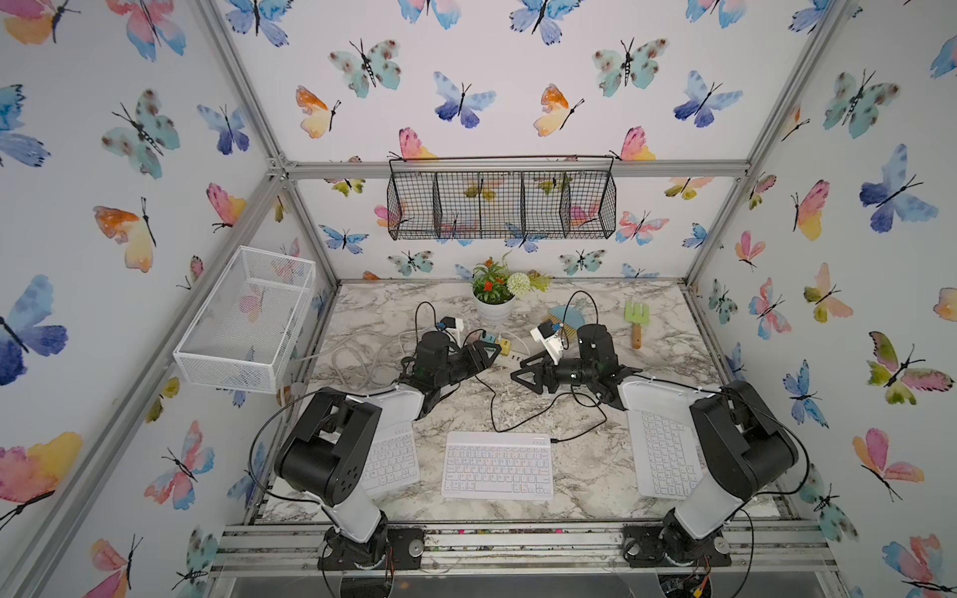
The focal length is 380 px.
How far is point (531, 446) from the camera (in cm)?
88.4
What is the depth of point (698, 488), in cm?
58.6
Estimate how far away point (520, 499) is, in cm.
82.0
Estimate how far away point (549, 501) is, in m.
0.81
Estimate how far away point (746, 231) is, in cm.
100.6
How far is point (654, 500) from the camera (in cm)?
81.6
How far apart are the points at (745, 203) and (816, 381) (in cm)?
48.7
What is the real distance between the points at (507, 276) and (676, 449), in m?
0.59
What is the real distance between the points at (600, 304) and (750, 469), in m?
0.75
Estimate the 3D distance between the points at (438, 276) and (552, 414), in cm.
60.5
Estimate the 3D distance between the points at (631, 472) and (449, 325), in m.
0.53
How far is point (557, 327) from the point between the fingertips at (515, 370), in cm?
14.8
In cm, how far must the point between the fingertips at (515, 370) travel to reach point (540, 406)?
16.0
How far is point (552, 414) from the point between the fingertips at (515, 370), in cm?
17.6
